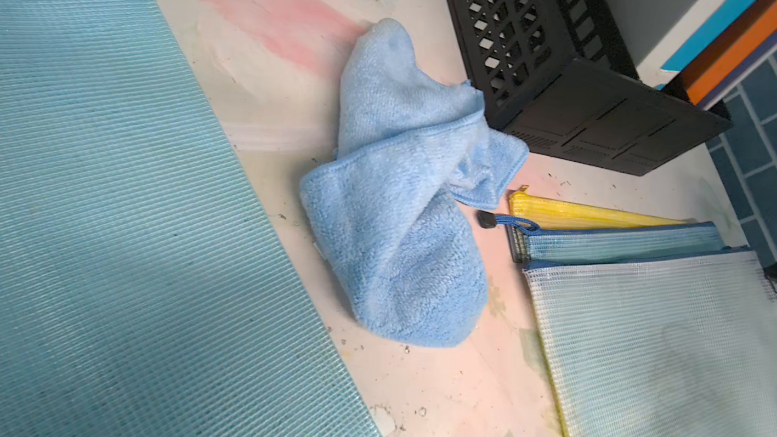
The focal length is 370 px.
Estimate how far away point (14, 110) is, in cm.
17.5
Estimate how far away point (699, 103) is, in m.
0.339
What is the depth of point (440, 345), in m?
0.229
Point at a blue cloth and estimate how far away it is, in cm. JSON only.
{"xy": [424, 154], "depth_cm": 20.3}
